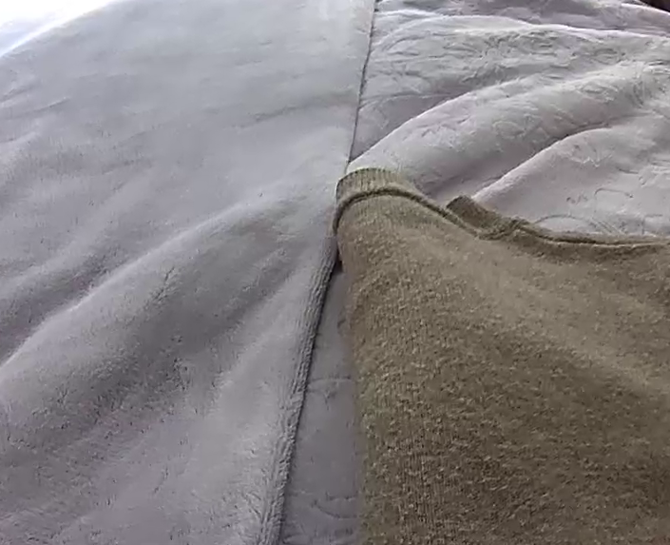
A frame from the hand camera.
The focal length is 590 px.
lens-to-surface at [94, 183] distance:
33 cm
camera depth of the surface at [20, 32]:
54 cm
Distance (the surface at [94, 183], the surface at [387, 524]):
28 cm
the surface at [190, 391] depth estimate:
23 cm
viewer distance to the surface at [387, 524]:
15 cm
